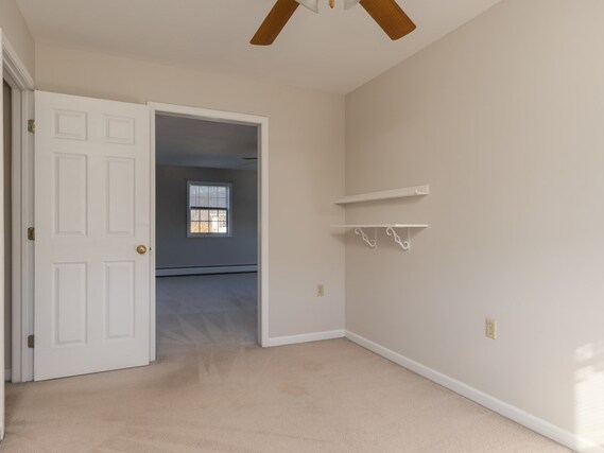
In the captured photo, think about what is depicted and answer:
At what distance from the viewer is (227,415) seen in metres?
2.14

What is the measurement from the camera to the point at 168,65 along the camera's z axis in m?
3.05

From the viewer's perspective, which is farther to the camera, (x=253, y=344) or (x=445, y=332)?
(x=253, y=344)

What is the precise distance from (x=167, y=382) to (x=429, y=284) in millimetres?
1991

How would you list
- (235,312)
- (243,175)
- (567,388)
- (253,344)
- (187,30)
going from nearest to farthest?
(567,388), (187,30), (253,344), (235,312), (243,175)

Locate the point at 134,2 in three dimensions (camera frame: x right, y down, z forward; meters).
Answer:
(-1.01, -1.35, 2.21)

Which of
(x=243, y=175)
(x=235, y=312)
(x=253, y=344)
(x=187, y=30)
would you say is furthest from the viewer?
(x=243, y=175)

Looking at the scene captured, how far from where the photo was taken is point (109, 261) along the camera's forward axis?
2.76m

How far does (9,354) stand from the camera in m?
2.54

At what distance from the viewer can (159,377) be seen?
105 inches

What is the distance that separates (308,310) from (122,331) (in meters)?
1.65

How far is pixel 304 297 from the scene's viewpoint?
11.8 feet

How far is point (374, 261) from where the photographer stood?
3.35 metres

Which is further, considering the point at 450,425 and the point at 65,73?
the point at 65,73

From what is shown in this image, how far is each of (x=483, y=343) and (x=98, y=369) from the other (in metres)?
2.69

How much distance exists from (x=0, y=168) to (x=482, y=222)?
2.73 metres

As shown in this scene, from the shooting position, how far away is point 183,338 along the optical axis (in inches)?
142

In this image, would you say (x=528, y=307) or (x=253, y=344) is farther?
(x=253, y=344)

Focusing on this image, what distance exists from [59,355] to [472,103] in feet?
10.9

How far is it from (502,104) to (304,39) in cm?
139

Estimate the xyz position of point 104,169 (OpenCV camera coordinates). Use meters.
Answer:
(-1.48, -0.43, 2.73)

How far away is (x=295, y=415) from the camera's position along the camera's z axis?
2.16 meters

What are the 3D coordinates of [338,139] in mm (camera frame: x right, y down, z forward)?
(359, -877, 3775)
